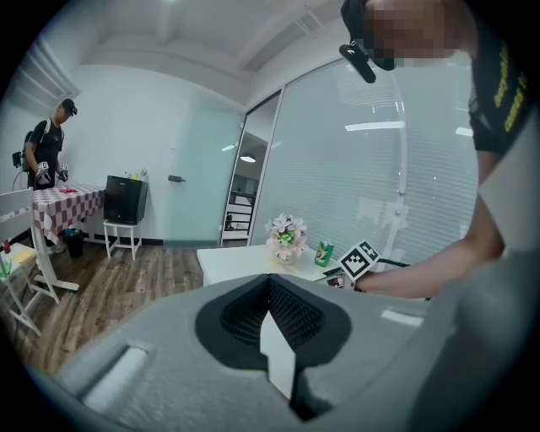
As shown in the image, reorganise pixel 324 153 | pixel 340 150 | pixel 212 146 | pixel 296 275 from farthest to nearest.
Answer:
pixel 212 146 > pixel 324 153 > pixel 340 150 > pixel 296 275

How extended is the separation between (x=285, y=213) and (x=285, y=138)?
2.274ft

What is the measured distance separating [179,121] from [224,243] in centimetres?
208.8

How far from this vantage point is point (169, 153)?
4.437 ft

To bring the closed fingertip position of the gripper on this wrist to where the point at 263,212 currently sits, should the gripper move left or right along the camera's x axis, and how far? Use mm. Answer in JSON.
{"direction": "left", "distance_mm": 66}

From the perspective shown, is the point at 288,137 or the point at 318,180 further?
the point at 288,137

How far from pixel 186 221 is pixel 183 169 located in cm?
75.8

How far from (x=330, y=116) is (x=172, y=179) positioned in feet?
6.136

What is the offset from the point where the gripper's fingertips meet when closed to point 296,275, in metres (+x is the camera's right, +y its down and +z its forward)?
(0.089, 0.170, 0.318)

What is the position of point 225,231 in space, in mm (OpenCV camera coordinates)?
(-860, 349, 2397)

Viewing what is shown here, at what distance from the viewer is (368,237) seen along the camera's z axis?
0.553 meters

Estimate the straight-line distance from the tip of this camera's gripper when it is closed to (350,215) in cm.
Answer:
68.8

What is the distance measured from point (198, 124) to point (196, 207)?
124.3 cm

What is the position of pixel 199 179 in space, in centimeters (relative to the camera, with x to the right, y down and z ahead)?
(-102.5, -50.6, 169.1)

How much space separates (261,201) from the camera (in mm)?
1249

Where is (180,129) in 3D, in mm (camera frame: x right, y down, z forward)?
(-1235, -1166, 1349)

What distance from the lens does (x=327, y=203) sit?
2.455ft

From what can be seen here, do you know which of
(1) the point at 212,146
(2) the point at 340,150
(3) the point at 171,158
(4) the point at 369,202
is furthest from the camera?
(1) the point at 212,146

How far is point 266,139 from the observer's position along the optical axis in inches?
87.64

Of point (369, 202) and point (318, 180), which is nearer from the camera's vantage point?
point (369, 202)

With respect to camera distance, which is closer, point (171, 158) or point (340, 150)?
point (340, 150)

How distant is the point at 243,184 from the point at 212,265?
6.800ft

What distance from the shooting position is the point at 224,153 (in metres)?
1.823

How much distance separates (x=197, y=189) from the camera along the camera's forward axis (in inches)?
66.85

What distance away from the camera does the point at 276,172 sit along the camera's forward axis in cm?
112.4

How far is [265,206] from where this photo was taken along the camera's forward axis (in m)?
1.201

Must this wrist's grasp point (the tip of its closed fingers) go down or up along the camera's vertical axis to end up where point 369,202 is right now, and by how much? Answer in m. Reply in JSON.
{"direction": "up", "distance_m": 0.114}
